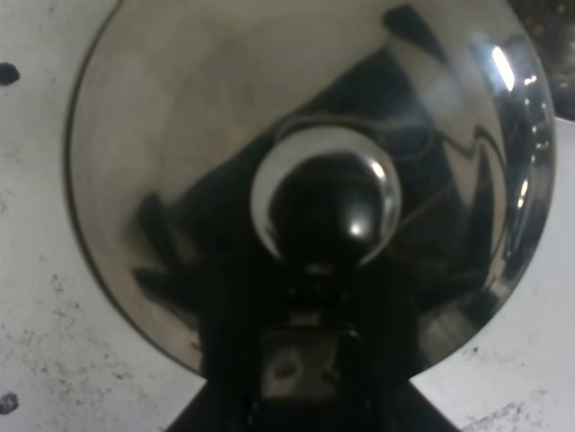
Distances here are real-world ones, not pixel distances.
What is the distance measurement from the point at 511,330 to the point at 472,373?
0.02 meters

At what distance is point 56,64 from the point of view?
157mm

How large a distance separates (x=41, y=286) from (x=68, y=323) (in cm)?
1.4

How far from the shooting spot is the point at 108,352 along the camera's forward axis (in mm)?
167

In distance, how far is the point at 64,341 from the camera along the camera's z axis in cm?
16.7

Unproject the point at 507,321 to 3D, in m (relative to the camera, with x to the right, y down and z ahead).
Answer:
(0.066, 0.032, 0.169)

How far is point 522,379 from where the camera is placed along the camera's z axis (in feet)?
0.56

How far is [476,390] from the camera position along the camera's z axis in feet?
0.56

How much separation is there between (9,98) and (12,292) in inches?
2.25

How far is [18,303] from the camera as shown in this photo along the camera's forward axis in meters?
0.17

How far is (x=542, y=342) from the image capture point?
0.558 ft

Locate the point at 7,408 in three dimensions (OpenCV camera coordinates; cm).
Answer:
(-8.8, 5.9, 17.0)

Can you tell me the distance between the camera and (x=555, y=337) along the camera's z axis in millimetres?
170

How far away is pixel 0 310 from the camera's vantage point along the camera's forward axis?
16.6 cm

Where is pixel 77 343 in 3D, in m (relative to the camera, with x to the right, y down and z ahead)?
(-0.065, 0.038, 0.167)

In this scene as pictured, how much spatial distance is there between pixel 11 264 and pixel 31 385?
38 mm

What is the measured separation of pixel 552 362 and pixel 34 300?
16.0cm

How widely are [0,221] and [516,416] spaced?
0.551 ft
